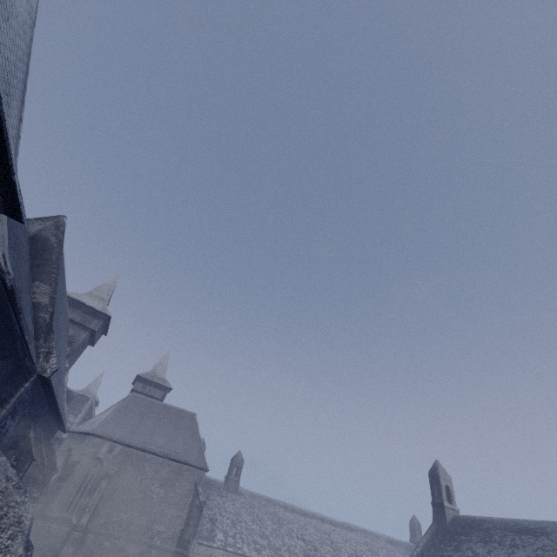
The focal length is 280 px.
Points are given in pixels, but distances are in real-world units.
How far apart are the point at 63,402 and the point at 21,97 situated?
22.0 m

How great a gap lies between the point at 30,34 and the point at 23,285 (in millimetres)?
6982

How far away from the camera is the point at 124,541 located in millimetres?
19719

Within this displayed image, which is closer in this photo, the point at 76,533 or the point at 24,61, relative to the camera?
the point at 24,61

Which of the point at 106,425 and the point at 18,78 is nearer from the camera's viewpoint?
the point at 18,78

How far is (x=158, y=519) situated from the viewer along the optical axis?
21141 millimetres

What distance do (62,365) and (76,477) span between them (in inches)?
382

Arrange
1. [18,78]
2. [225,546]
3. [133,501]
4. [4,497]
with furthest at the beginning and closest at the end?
1. [225,546]
2. [133,501]
3. [4,497]
4. [18,78]

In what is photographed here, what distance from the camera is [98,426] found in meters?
23.7

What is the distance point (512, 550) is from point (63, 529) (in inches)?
1189

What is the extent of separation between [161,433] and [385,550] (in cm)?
4259

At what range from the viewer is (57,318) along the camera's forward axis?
14578 millimetres

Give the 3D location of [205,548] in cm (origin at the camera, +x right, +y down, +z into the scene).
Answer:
(-774, 2878, 2966)

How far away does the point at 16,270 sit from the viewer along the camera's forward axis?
25.7 ft

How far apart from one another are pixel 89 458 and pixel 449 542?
28.7 metres

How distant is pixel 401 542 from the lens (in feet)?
153

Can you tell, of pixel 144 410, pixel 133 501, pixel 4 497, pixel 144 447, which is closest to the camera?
pixel 4 497

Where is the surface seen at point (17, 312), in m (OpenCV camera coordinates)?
(-6.45, 0.85, 6.89)

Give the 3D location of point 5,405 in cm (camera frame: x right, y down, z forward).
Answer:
(-905, 420, 924)

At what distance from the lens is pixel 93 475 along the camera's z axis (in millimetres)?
21562

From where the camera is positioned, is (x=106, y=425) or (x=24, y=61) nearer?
(x=24, y=61)

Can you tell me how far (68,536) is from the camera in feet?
62.4

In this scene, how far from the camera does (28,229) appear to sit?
40.2 feet
